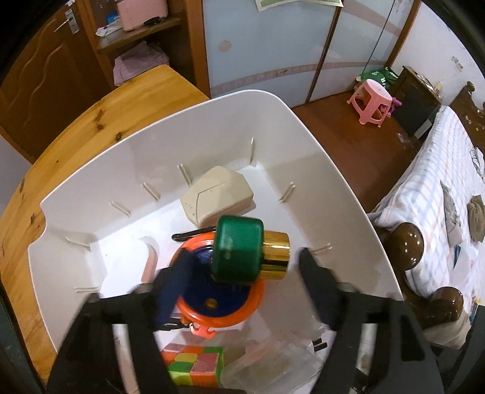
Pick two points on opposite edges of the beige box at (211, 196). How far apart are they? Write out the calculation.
Real size ≈ 5.9 cm
Edges: (183, 208), (247, 183)
Size in pixels = sqrt((247 - 183)^2 + (208 - 183)^2) = 69 px
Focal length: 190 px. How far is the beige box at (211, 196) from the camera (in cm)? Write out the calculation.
Distance from the camera = focal length * real size / size in pixels = 190 * 5.9 / 69 = 16.2 cm
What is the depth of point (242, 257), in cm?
9.6
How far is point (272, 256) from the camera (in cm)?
10.1
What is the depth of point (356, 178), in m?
0.97
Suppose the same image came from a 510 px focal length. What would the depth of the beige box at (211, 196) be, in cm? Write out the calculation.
Distance from the camera = focal length * real size / size in pixels = 510 * 5.9 / 69 = 43.6 cm
